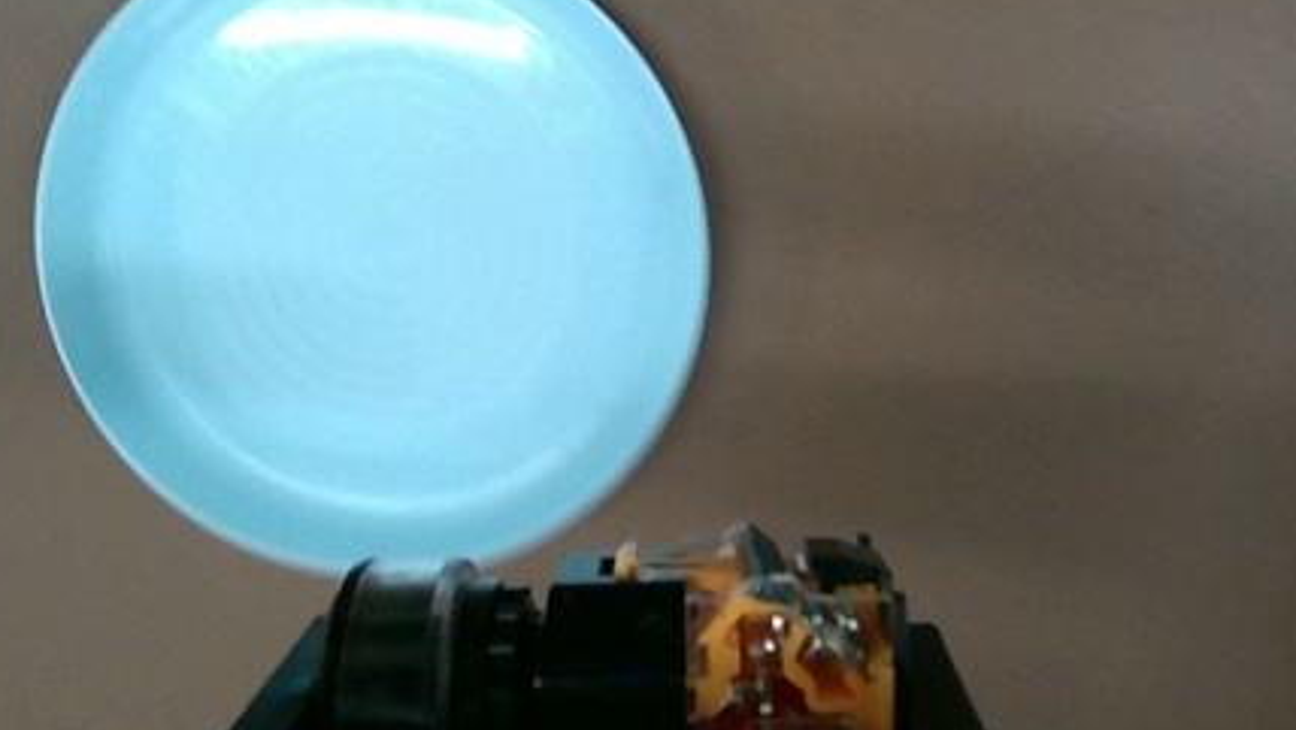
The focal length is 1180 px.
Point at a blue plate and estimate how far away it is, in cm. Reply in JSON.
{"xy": [373, 213], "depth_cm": 33.4}
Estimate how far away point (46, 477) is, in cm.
35.0
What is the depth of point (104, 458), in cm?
34.9
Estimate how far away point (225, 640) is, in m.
0.36
